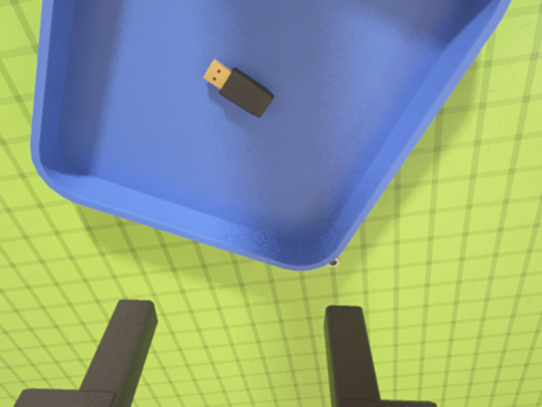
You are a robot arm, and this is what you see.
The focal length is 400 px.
How far is the plug located at (240,88) from the nut located at (334,263) (centimetres)?
16.2 cm
How far is the point at (272,271) from the tray located at (225,160) (centimetres)?
11.0 cm
How far is the point at (42,292) from the point at (14,158) (centimetres)?
13.2 cm
